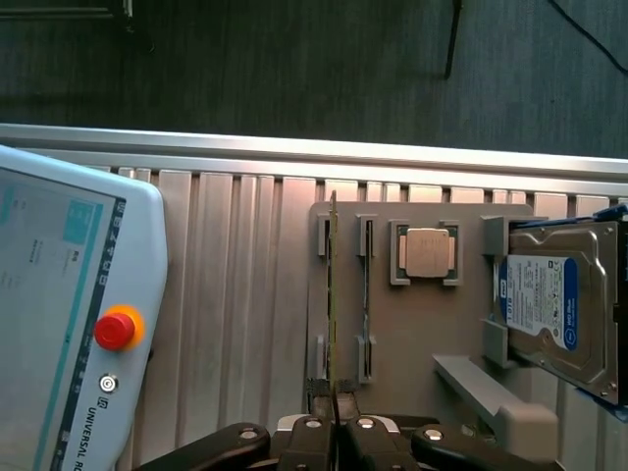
What's the distance from my viewpoint to the spot at <43, 60>? (Unit: metres) -> Roughly 1.24m from the viewpoint.
hey which is further back, the spot at <604, 383> or the spot at <66, 360> -> The spot at <66, 360> is the more distant one.
Tell me which of the spot at <363, 428> and the spot at <578, 97> sits nearer to the lens. -> The spot at <363, 428>, by the look of it.
More than 2m between the camera and the spot at <154, 122>? -> No
